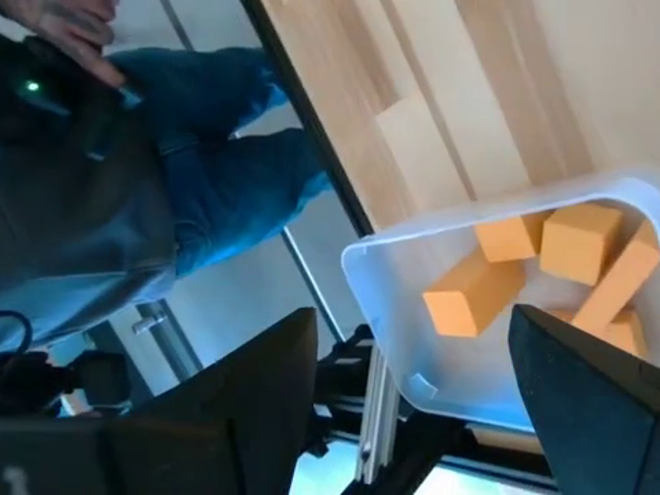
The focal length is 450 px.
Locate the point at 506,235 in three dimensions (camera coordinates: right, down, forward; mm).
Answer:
(96, -6, 233)

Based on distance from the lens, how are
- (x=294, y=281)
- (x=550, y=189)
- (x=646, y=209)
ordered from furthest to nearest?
(x=294, y=281), (x=550, y=189), (x=646, y=209)

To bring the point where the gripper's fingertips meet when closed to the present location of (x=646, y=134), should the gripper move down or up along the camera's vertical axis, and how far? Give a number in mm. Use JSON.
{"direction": "up", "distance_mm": 72}

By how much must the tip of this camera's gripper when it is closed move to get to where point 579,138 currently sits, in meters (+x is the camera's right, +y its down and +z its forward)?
(0.105, -0.075, 0.106)

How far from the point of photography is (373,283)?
297 millimetres

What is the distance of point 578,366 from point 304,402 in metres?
0.05

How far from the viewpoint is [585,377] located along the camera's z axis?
7.0 cm

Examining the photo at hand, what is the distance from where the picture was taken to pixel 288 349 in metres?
0.08

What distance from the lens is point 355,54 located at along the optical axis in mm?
295

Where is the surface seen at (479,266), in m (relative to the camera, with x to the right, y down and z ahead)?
(0.086, 0.011, 0.250)

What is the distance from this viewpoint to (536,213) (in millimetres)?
225

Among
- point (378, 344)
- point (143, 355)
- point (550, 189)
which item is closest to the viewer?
point (550, 189)

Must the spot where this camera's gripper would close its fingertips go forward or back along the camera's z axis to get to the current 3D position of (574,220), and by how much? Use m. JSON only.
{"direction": "forward", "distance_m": 0.098}

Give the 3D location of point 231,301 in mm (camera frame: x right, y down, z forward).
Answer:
(-437, 245, 2055)

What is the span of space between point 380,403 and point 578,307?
16.3 centimetres

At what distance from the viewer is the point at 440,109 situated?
0.27 m

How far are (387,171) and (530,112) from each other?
115 millimetres

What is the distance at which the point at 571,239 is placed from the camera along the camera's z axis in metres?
0.21

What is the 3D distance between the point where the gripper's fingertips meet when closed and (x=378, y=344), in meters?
0.21

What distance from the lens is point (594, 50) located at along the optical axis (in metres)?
0.19

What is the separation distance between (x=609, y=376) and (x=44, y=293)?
0.61 meters

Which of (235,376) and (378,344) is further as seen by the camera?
(378,344)

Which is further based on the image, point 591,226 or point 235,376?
point 591,226

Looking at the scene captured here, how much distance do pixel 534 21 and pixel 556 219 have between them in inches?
3.81

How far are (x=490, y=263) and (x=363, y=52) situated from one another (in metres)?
0.16

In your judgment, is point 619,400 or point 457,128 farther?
point 457,128

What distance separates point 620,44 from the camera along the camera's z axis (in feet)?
0.61
